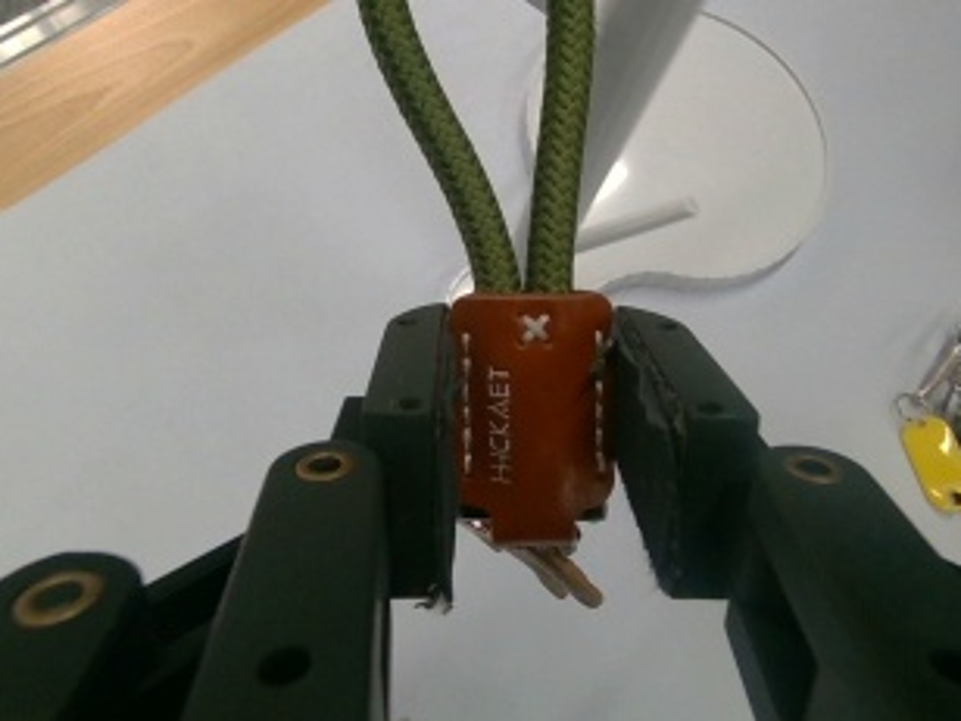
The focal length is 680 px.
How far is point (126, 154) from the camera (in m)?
0.320
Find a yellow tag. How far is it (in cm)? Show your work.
Pixel: (937, 460)
Endpoints: (918, 415), (960, 509)
Apparent size = √((960 − 918)² + (509 − 415)²) = 103 px
Real size ≈ 5.1 cm
Depth = focal length × real size ÷ apparent size = 680 × 5.1 ÷ 103 = 33.7 cm
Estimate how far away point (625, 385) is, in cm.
9.3
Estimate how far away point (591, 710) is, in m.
0.285
